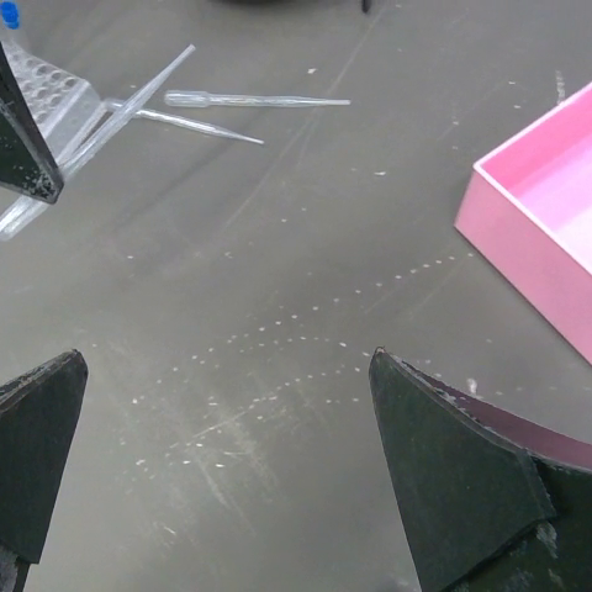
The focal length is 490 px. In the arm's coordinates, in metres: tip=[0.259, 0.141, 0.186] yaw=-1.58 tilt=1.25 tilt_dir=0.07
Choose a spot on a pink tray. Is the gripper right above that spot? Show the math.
Pink tray: pixel (548, 209)
Where the gripper would land: (291, 427)
Gap right in the picture ≈ 0.175 m
Gap up in the picture ≈ 0.132 m
Picture right, in the arm's axes = (cos(yaw), sin(yaw)) = (cos(-1.58), sin(-1.58)) = (-0.009, -1.000)
Picture up, in the arm's axes = (-sin(yaw), cos(yaw)) = (1.000, -0.009)
Move = gap right × picture right + gap up × picture up = 0.175 × (-0.009, -1.000) + 0.132 × (1.000, -0.009) = (0.130, -0.176) m
Goal = tip + move = (0.259, 0.141) + (0.130, -0.176) = (0.389, -0.035) m
Distance to move = √(0.130² + (-0.176)²) = 0.219 m
Lined up (within 0.02 m)? 0.219 ≥ 0.02, so no
